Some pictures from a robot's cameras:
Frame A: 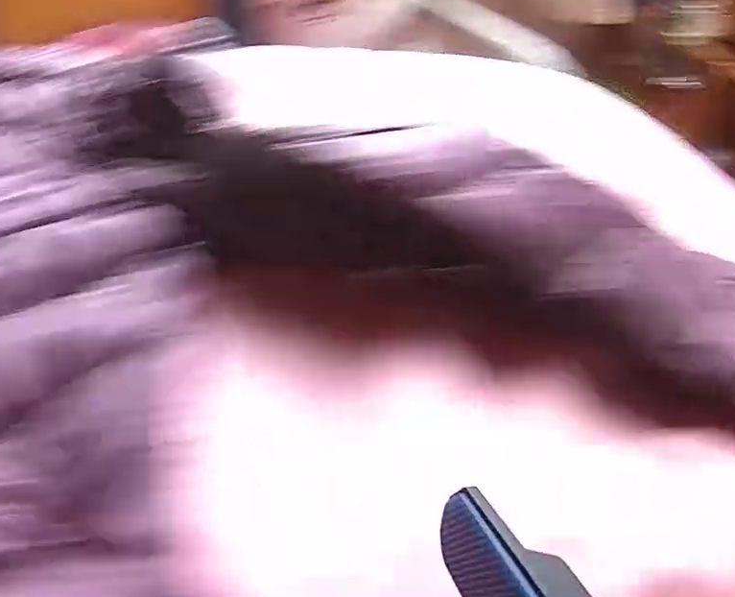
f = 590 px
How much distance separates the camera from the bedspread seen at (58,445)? Relative to the camera, the bedspread seen at (58,445) sits at a depth of 13.7 cm.
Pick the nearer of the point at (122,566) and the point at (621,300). For the point at (122,566) versus the point at (621,300), closer to the camera is the point at (122,566).
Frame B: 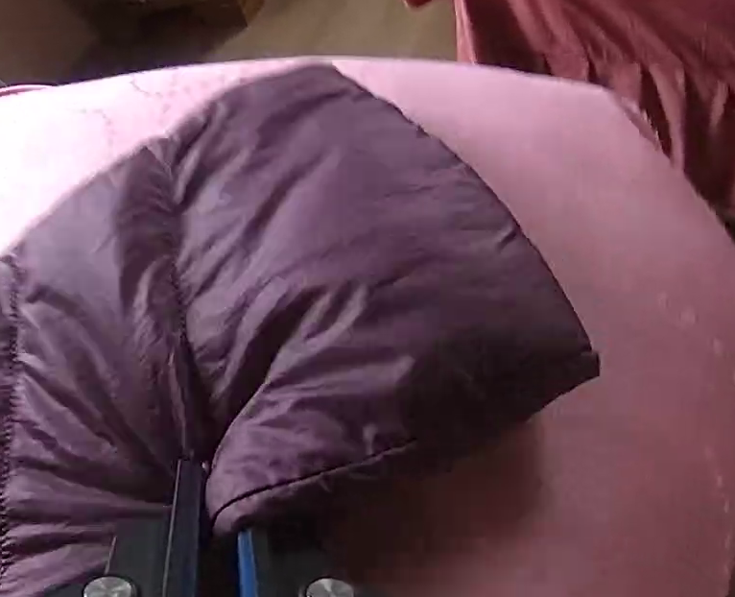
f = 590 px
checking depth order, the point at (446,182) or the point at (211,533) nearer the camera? Comparing the point at (446,182) with the point at (211,533), the nearer to the camera is the point at (211,533).
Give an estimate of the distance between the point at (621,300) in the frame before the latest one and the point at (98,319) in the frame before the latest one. As the crow flies, the point at (621,300) in the frame before the latest one to the point at (98,319) in the frame before the latest one is 19.6 cm.
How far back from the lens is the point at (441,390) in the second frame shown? The point at (441,390) in the second frame shown appears at a camera distance of 10.5 cm.
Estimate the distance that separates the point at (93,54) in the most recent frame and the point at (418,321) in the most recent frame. The point at (93,54) in the most recent frame and the point at (418,321) in the most recent frame sit about 183.2 cm from each other.
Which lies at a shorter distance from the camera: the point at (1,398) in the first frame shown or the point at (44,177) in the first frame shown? Measured from the camera, the closer of the point at (1,398) in the first frame shown and the point at (44,177) in the first frame shown is the point at (1,398) in the first frame shown.
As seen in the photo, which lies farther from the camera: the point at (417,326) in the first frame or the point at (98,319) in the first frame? Of the point at (417,326) in the first frame and the point at (98,319) in the first frame, the one farther from the camera is the point at (417,326) in the first frame.
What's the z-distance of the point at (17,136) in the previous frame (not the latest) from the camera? Measured from the camera, the point at (17,136) in the previous frame (not the latest) is 26.0 cm away.
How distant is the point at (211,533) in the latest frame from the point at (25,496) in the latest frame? The segment joining the point at (25,496) in the latest frame and the point at (211,533) in the latest frame has a length of 7.0 cm.
